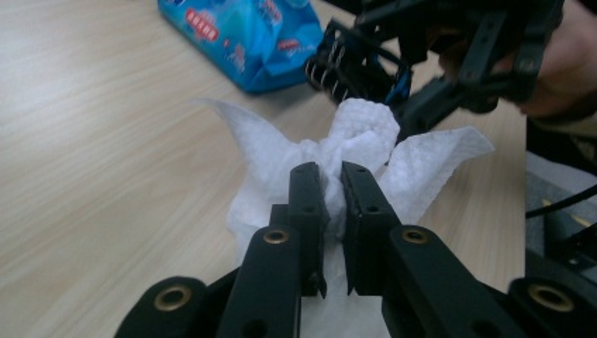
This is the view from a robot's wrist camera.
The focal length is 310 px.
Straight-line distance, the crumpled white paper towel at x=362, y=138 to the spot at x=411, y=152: 3.1 cm.
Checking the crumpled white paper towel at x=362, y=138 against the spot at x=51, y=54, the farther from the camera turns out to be the spot at x=51, y=54.
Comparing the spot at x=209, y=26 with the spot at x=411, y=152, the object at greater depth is the spot at x=209, y=26.
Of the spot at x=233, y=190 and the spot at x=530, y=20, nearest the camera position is the spot at x=530, y=20.
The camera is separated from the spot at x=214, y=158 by 23.6 cm.
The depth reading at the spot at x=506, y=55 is 15.7 cm.
